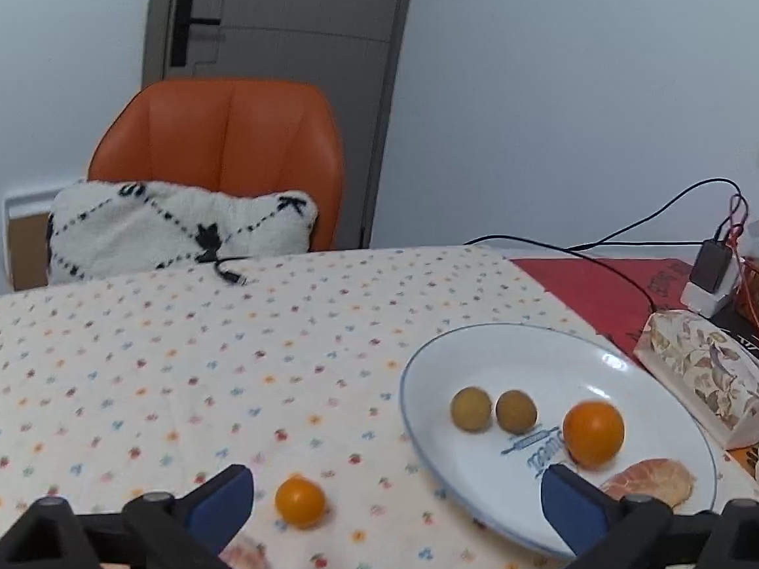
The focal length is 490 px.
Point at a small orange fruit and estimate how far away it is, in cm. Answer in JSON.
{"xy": [300, 501], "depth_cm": 22.6}
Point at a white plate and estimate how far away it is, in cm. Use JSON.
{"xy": [654, 389], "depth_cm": 32.6}
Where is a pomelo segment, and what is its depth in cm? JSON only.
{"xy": [651, 481], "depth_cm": 25.5}
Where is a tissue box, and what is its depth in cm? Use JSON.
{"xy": [710, 370], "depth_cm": 35.0}
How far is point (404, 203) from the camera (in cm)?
168.9
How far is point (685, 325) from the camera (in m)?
0.383
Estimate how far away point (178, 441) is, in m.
0.264
